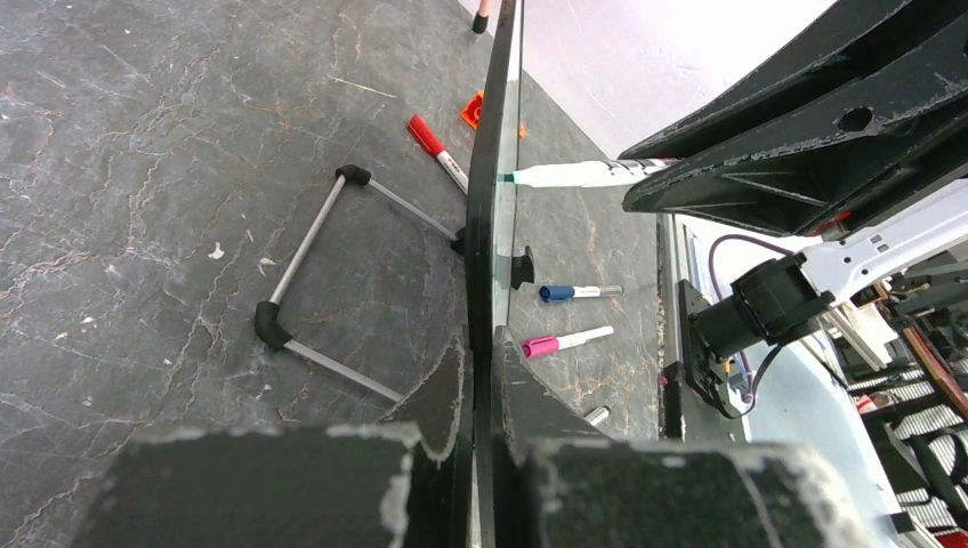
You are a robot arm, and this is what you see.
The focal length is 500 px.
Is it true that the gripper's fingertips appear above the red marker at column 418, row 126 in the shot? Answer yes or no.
No.
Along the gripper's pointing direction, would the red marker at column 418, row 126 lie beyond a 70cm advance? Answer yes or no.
No.
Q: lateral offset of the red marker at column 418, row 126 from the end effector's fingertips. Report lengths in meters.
Left: 0.061m.
